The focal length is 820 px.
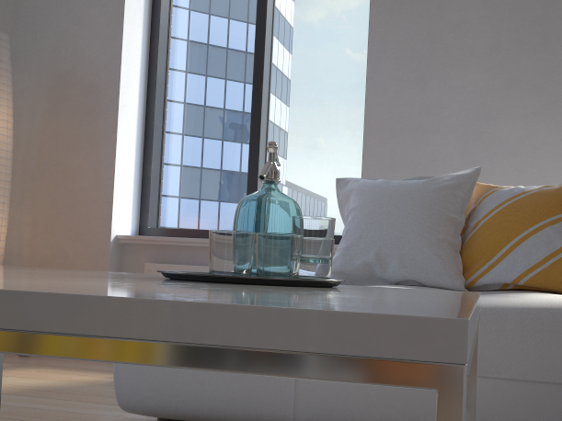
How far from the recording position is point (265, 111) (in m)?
4.54

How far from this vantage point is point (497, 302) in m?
2.04

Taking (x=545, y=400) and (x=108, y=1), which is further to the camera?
(x=108, y=1)

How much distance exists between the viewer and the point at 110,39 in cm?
435

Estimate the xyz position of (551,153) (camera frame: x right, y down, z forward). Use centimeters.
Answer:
(124, -26, 375)

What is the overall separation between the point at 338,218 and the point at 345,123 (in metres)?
0.52

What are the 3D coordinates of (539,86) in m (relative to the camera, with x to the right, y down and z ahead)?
(1.19, -0.57, 3.78)

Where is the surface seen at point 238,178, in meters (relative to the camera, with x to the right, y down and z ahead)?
(-0.24, -0.18, 4.60)

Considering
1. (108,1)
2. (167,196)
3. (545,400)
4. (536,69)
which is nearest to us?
(545,400)

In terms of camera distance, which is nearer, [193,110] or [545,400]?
[545,400]

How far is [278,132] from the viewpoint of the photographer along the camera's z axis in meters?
4.56

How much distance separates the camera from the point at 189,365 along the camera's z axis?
63 cm

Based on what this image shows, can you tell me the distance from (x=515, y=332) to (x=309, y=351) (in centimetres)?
148

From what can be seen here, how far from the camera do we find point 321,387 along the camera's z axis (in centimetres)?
207

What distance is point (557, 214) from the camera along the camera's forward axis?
101 inches

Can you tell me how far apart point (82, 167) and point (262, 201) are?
9.98 ft

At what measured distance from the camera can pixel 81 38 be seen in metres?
4.39

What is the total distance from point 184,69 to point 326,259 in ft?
11.5

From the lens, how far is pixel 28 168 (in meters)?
4.40

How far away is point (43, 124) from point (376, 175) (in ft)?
5.96

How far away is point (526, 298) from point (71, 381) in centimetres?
181

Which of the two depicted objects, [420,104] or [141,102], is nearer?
[420,104]

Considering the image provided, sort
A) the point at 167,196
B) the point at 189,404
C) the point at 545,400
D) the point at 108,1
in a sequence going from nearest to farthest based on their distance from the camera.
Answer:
the point at 545,400
the point at 189,404
the point at 108,1
the point at 167,196
